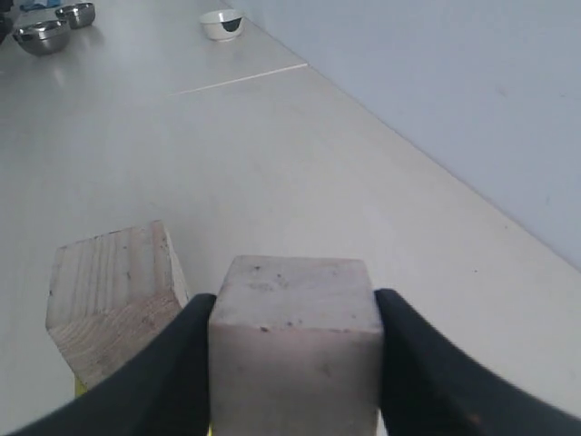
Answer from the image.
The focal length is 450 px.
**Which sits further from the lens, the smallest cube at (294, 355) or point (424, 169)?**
point (424, 169)

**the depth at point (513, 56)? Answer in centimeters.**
40 cm

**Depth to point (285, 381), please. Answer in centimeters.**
10 cm

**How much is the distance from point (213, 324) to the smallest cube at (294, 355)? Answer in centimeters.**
2 cm

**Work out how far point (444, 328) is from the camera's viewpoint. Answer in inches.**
15 in

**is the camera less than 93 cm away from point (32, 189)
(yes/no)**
yes

